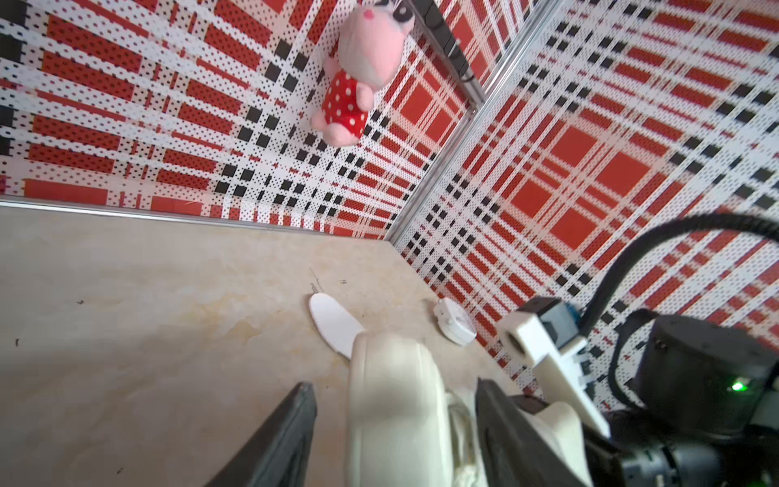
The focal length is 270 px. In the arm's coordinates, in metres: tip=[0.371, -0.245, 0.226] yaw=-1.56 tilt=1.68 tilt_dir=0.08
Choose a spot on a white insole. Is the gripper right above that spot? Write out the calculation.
White insole: pixel (333, 322)
Spot straight below the gripper: (383, 409)
Gap right in the image ≈ 0.013 m, ignoring height (the point only appears left of the landing spot because of the viewpoint)
Gap up in the image ≈ 0.284 m
Image right, in the arm's axes = (cos(yaw), sin(yaw)) = (cos(-1.56), sin(-1.56)) = (0.011, -1.000)
Image up, in the arm's axes = (-sin(yaw), cos(yaw)) = (1.000, 0.011)
Move = gap right · image right + gap up · image up = 0.013 · (0.011, -1.000) + 0.284 · (1.000, 0.011) = (0.284, -0.010) m
Target = tip + move = (0.371, -0.245) + (0.284, -0.010) = (0.655, -0.255) m
Length of the move = √(0.284² + (-0.010)²) = 0.284 m
Lined up (within 0.02 m)? 0.284 ≥ 0.02, so no
